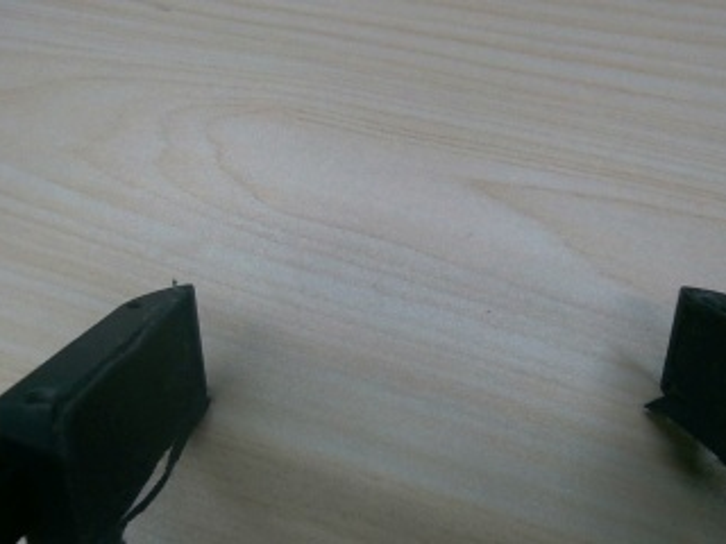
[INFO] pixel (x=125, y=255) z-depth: 11.5 cm
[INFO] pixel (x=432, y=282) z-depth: 10.8 cm
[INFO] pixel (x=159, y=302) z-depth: 7.5 cm
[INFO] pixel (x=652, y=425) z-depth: 9.1 cm
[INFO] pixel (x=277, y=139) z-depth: 12.9 cm
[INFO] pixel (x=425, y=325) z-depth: 10.3 cm
